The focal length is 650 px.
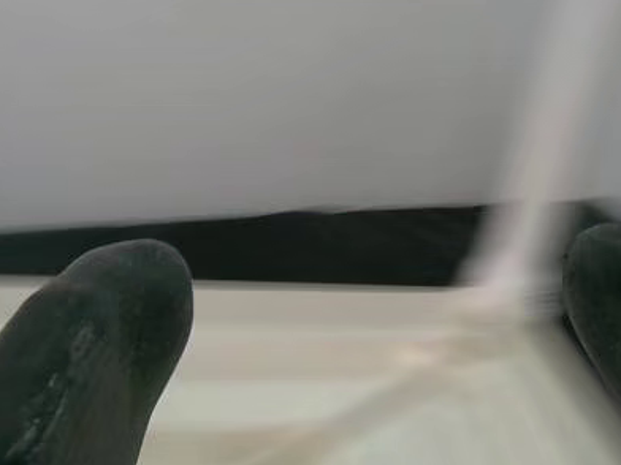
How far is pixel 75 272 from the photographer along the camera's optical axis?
0.080 metres

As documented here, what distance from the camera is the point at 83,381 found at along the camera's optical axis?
0.064 meters

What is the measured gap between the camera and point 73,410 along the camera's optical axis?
6.3 centimetres

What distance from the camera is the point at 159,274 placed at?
0.090 m

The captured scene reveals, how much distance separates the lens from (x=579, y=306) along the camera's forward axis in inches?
3.82

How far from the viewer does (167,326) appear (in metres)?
0.092

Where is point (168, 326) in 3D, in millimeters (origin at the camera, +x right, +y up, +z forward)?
(-20, -13, 93)

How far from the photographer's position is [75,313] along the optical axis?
0.230ft

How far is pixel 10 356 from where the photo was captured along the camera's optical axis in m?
0.064

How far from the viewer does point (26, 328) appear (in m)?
0.068
